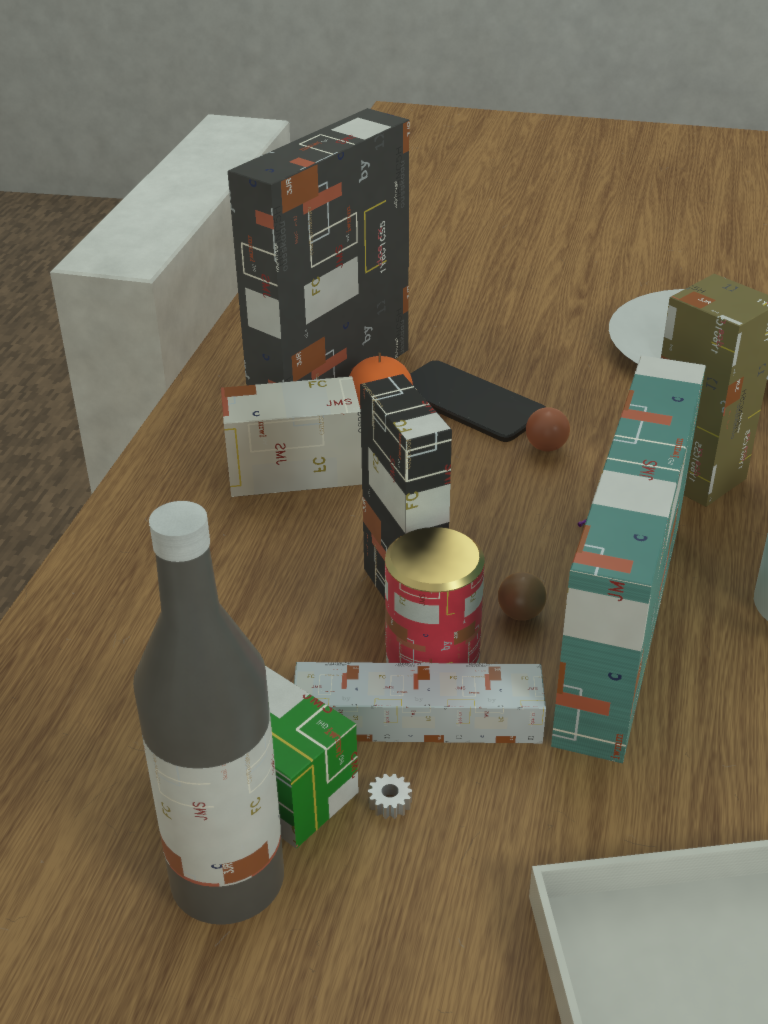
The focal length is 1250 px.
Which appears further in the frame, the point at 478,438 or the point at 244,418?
the point at 478,438

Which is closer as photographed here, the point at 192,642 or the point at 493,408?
the point at 192,642

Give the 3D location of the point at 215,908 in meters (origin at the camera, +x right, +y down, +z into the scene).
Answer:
(-0.107, 0.252, 0.791)

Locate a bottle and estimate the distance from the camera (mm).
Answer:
(207, 735), 695 mm

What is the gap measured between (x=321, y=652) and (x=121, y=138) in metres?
3.242

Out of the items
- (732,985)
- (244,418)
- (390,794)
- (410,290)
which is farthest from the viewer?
(410,290)

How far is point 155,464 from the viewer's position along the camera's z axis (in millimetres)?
1210

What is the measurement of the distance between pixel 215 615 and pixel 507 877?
0.966 feet

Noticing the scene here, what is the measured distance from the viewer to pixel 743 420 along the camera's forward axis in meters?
1.120

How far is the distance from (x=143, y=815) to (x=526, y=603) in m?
0.341

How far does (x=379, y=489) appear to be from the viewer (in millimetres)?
988

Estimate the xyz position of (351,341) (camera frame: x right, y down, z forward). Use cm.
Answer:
(-3.4, -17.6, 128.6)

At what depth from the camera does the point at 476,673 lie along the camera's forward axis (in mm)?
926

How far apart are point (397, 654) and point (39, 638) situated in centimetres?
29.8

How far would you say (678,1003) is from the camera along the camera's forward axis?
0.752m

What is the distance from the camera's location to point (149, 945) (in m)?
0.790

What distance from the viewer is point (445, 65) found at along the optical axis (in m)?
3.578

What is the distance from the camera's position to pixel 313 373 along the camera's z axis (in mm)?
1254
